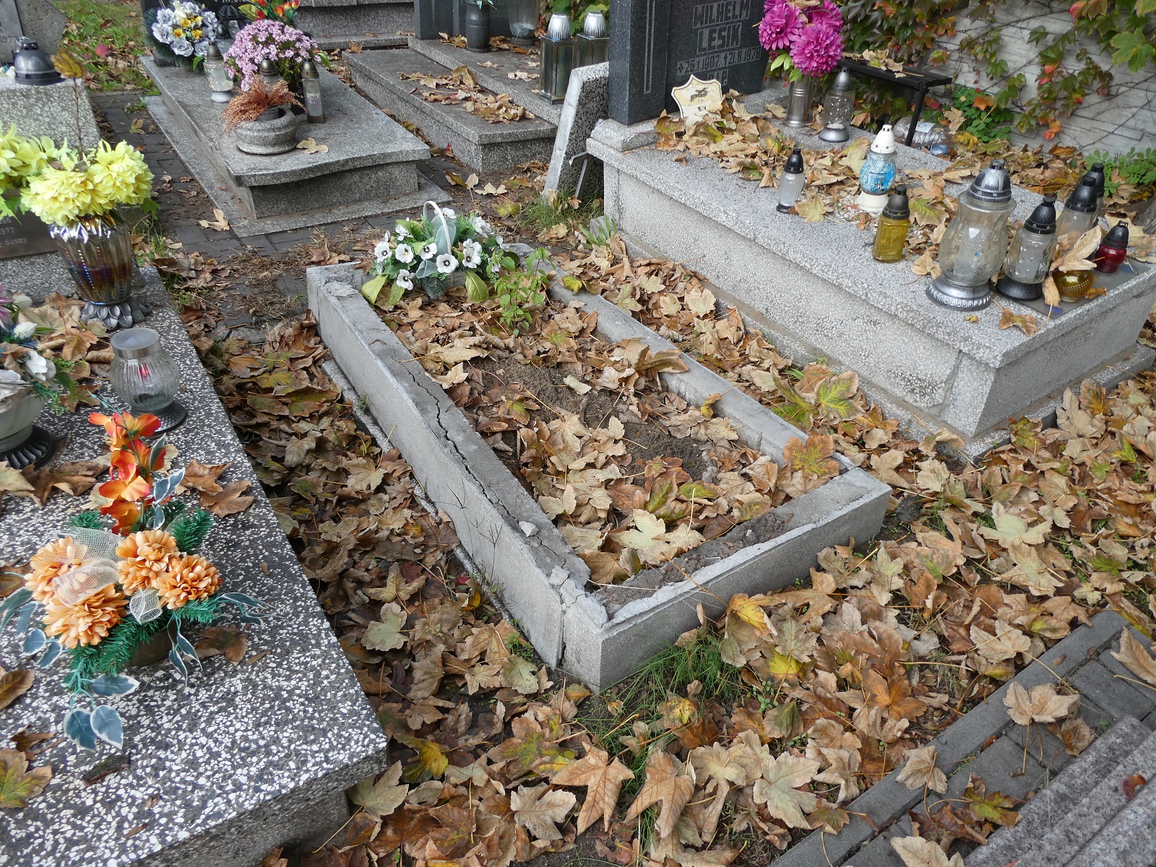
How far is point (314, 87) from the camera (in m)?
3.586
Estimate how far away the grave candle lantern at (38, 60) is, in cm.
207.8
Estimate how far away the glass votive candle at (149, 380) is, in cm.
164.0
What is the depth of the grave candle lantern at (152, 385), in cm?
164.0
